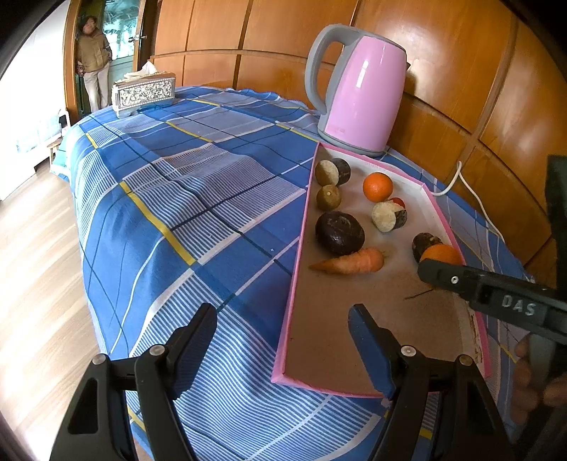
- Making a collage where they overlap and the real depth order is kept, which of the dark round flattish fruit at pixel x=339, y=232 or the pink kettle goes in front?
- the dark round flattish fruit
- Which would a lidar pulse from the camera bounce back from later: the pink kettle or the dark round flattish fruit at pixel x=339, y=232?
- the pink kettle
